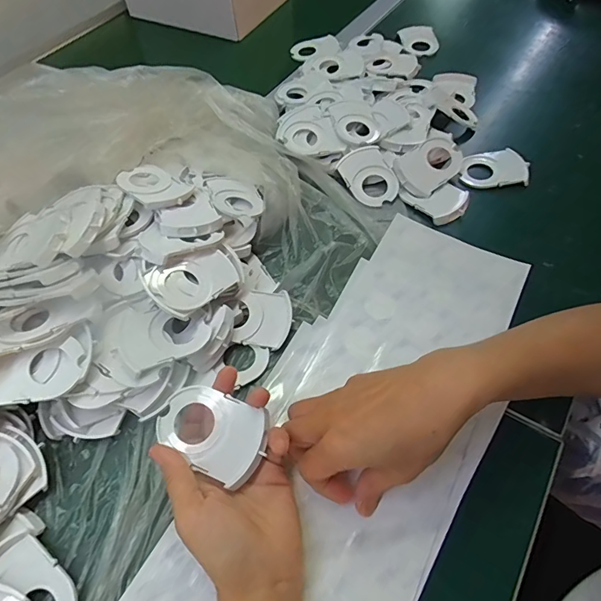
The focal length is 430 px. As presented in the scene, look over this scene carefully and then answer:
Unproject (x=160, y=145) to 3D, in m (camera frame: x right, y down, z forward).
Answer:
(-0.165, -0.182, 0.498)

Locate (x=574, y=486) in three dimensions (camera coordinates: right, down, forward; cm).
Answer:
(37.5, 25.5, 59.8)

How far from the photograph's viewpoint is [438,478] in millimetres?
324

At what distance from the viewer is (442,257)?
437mm

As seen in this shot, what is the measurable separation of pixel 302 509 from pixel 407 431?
0.113 meters

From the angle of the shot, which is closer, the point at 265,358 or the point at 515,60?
the point at 265,358

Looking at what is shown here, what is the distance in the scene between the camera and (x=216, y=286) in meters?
0.384

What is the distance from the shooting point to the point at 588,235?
47.2 centimetres

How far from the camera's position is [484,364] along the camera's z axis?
270 millimetres

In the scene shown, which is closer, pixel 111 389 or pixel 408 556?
pixel 408 556

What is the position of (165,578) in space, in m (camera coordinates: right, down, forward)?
(-0.093, 0.192, 0.296)

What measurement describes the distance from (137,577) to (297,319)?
0.238 m

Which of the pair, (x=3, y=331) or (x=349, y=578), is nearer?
(x=349, y=578)

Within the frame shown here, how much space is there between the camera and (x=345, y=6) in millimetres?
1115

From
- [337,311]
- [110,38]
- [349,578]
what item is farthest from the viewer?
[110,38]

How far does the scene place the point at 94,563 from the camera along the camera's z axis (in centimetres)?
30.5

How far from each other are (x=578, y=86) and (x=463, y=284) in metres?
0.476

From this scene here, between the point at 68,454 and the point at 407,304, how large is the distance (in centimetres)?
32.3

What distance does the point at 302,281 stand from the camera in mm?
428

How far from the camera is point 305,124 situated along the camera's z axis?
53.1 cm

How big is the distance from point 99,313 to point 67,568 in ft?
0.612

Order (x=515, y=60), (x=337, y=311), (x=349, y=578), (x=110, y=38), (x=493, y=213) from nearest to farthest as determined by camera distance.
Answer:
(x=349, y=578) < (x=337, y=311) < (x=493, y=213) < (x=515, y=60) < (x=110, y=38)

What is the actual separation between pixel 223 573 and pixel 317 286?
247 millimetres
